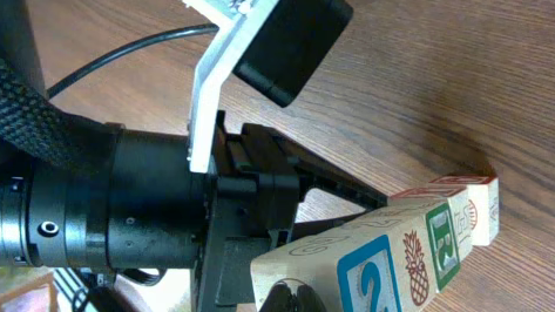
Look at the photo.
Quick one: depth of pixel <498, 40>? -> 192 millimetres
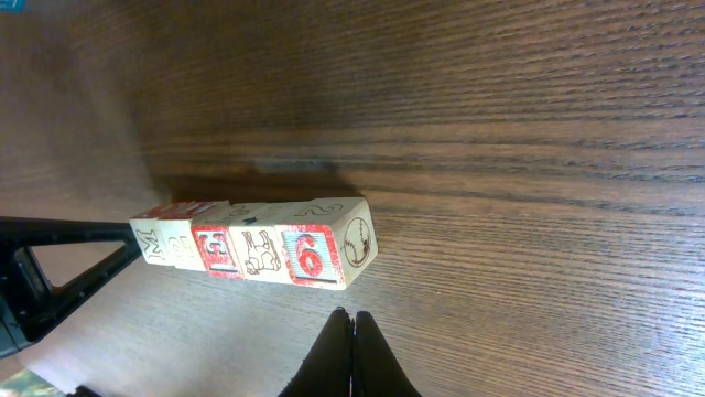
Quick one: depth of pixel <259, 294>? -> 227 millimetres
